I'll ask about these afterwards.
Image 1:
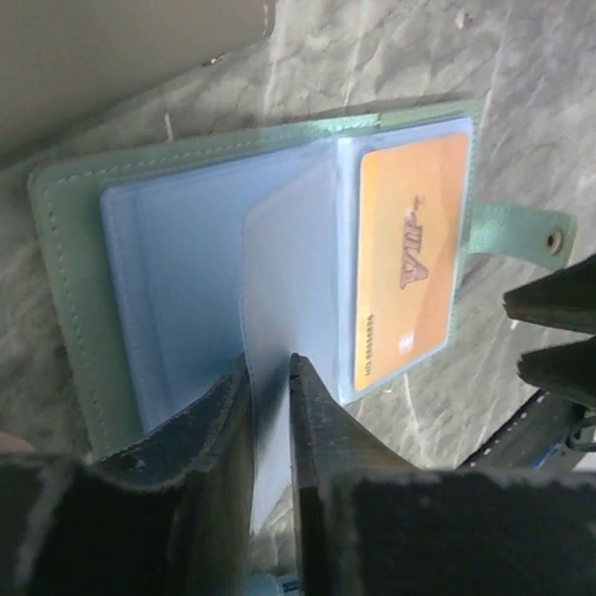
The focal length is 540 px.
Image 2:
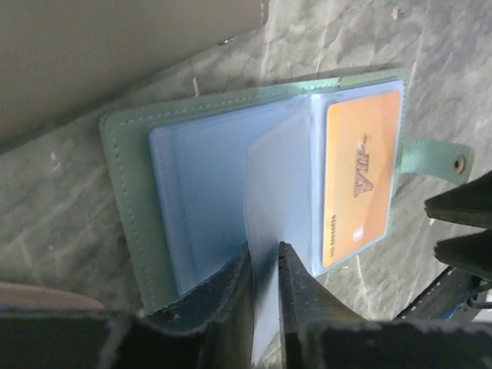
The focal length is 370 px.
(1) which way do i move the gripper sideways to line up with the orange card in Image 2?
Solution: Right.
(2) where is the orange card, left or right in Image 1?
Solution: Right.
